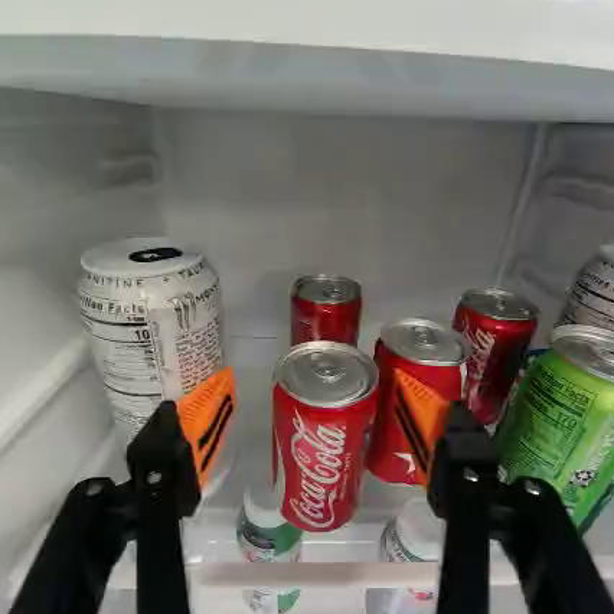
Edge to edge, how wide is the red cola can at 323,453? 1.9 inches
How long is the red cola can at 323,453 please? 4.3 inches
how far is it the large white can at 150,330 to the green can at 580,417 8.0 inches
